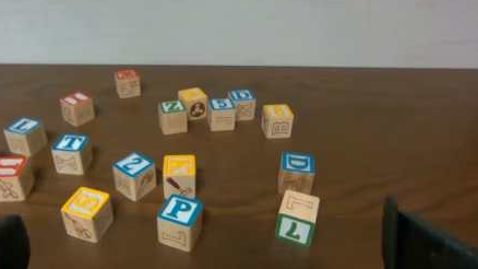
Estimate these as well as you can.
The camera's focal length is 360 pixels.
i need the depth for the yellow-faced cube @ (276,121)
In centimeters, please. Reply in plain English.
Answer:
Looks like 42.7 cm.
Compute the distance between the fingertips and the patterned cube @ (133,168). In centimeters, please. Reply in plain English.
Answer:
About 24.8 cm.
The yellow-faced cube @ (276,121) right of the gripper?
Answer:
yes
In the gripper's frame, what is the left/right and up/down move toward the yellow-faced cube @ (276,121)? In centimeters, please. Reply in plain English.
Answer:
It's 8.8 cm right and 10.9 cm down.
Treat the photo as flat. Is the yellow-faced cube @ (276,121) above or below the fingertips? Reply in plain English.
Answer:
In the photo, the yellow-faced cube @ (276,121) is above the fingertips.
